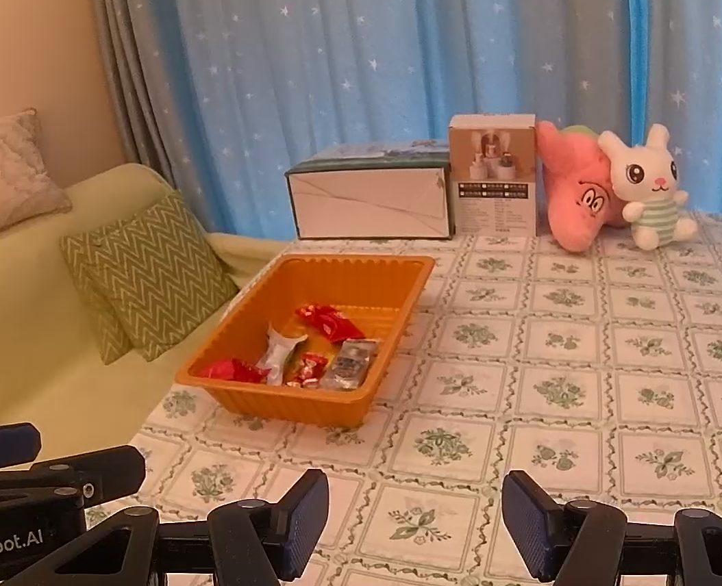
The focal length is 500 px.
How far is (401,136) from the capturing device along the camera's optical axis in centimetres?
115.3

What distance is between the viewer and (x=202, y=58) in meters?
1.363

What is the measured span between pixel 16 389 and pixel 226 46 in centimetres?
111.2

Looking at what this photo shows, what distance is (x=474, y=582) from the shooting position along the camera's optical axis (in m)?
0.318

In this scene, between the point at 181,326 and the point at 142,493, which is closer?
the point at 142,493

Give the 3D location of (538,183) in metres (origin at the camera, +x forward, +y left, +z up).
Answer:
(0.786, -0.283, 0.183)

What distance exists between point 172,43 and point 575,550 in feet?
5.532

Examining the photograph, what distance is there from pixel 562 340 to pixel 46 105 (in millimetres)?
1690

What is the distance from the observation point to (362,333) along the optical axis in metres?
0.617

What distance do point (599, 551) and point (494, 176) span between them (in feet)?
2.457

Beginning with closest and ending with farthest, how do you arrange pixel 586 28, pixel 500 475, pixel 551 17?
pixel 500 475 → pixel 586 28 → pixel 551 17

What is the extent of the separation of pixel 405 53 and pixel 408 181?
0.443 metres

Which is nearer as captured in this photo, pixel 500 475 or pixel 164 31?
pixel 500 475

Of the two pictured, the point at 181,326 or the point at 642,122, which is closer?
the point at 642,122

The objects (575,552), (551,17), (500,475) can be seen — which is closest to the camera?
(575,552)

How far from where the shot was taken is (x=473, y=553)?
1.114 feet

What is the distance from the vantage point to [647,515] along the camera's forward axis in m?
0.327

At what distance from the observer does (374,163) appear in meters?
0.824

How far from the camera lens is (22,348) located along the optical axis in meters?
1.187

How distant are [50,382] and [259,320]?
1024 mm

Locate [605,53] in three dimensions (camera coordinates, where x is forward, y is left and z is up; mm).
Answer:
(764, -415, 441)

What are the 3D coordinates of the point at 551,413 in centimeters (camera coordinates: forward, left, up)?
(45.2, -18.0, -11.2)

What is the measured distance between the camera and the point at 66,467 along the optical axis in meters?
0.139
